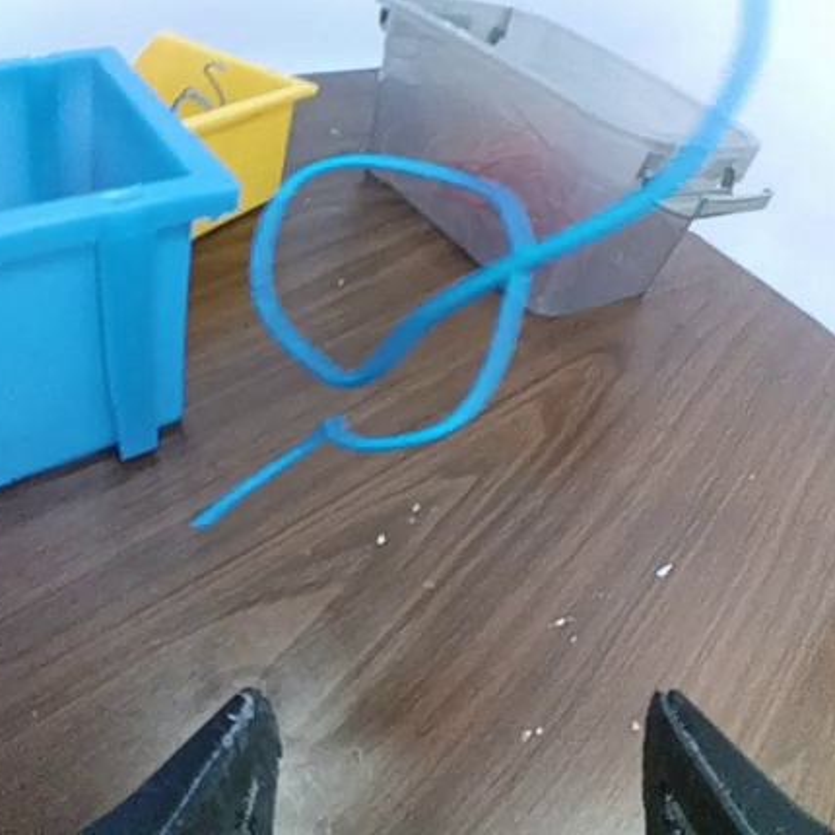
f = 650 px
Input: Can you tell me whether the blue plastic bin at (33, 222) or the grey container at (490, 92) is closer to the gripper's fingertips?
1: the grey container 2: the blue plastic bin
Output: 2
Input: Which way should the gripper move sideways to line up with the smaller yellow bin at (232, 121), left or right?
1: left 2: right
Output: 1
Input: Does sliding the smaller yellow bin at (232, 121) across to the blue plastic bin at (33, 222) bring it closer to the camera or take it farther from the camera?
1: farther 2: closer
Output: 2
